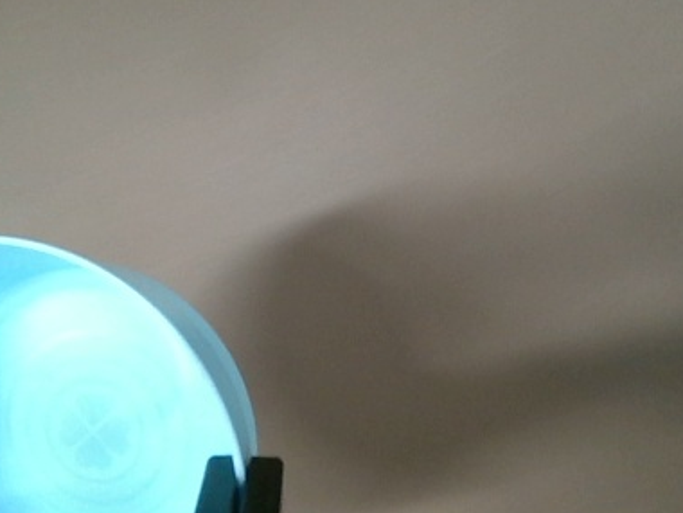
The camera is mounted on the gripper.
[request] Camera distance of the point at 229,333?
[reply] 29.2 cm
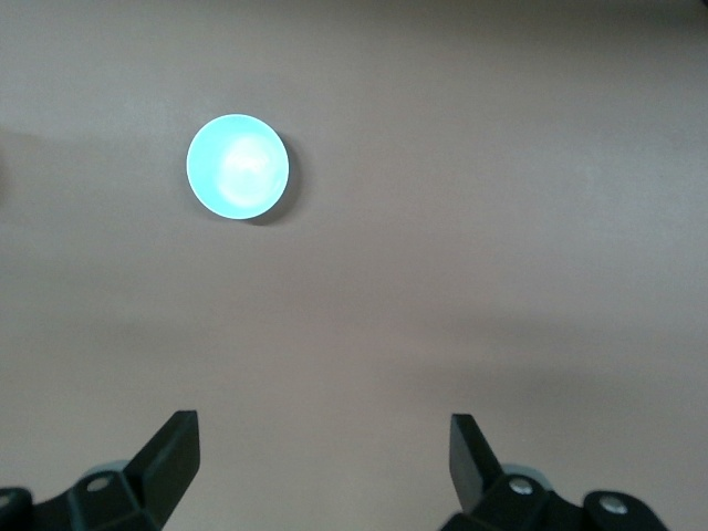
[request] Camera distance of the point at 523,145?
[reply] 52.9 cm
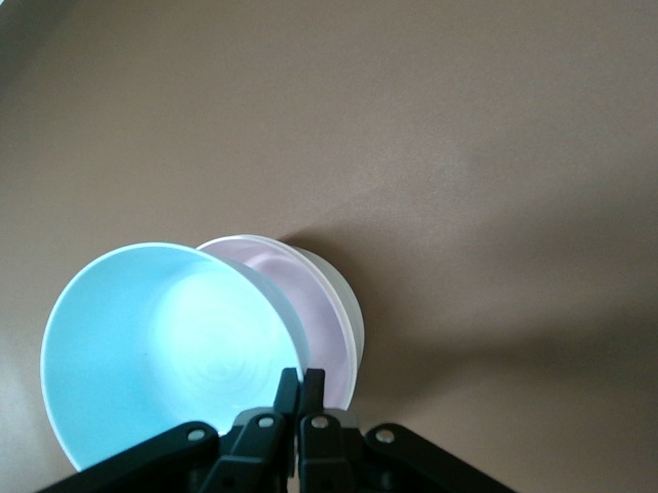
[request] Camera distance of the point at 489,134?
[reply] 19.9 cm
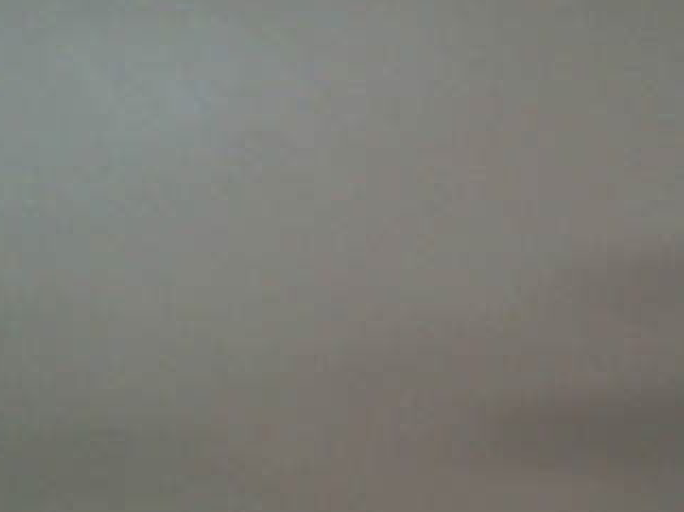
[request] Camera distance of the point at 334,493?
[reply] 48.2 cm
